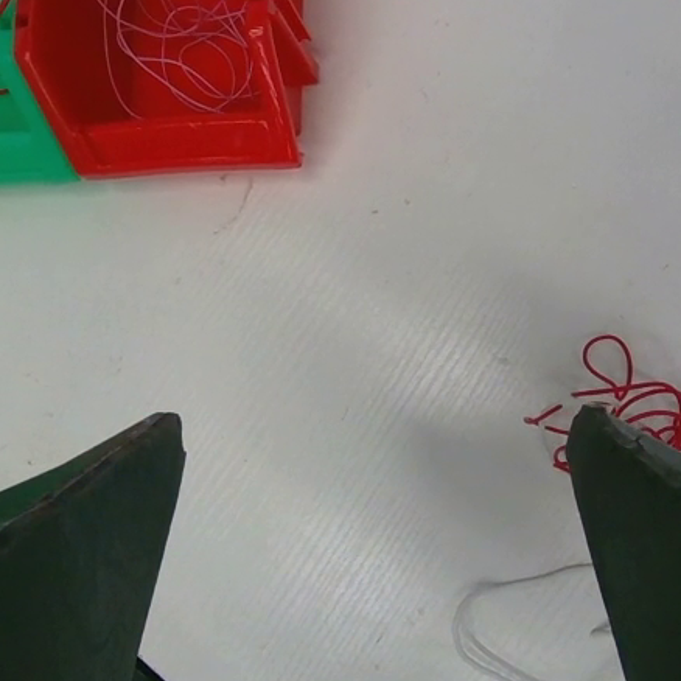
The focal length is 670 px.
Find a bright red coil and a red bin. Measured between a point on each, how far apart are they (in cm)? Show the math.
Bright red coil: at (652, 406), depth ≈ 30.4 cm
Red bin: at (153, 38), depth ≈ 36.7 cm
Gap across the image ≈ 31.7 cm
Depth gap = 36.7 - 30.4 = 6.3 cm
Total distance = sqrt(gap across the image^2 + depth gap^2) = sqrt(31.7^2 + 6.3^2) = 32.3 cm
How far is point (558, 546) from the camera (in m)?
0.308
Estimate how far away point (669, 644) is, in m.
0.099
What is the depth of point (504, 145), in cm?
32.7
